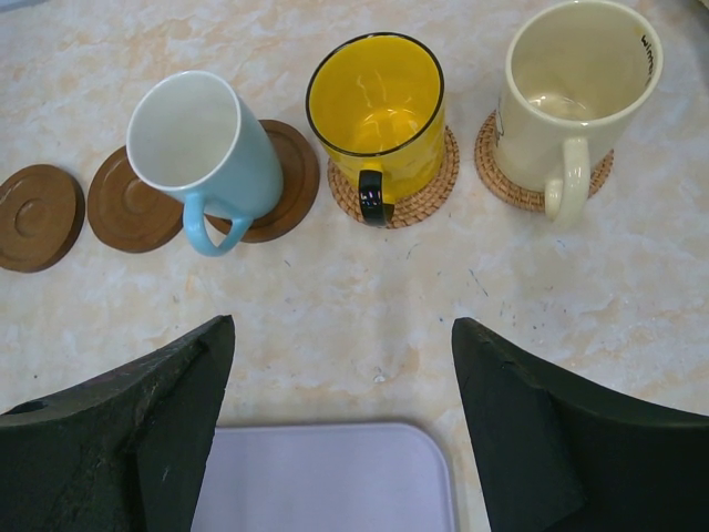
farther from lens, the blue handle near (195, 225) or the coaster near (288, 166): the coaster
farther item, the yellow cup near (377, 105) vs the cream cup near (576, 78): the yellow cup
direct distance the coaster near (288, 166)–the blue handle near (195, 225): 12.6 centimeters
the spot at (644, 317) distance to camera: 29.2 centimeters
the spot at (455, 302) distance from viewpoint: 32.2 centimeters
